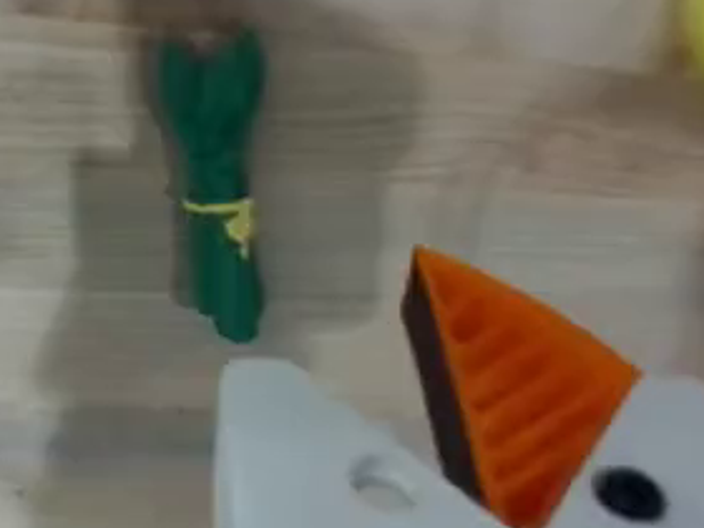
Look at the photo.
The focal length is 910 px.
Q: Find the depth of pixel (x=227, y=31). Use centimeters.
A: 31.0cm.
Q: Find the depth of pixel (x=189, y=396). Use centimeters.
A: 33.6cm.
Q: Find the depth of pixel (x=426, y=237). Use centimeters.
A: 35.6cm.
